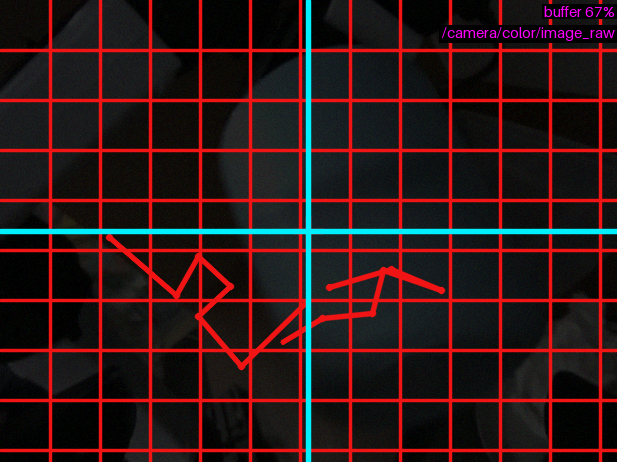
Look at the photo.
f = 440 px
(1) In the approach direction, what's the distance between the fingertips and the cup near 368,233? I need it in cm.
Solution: around 3.4 cm
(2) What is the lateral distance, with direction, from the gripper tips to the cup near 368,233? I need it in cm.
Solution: right: 0.8 cm
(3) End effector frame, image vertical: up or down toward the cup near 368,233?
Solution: up
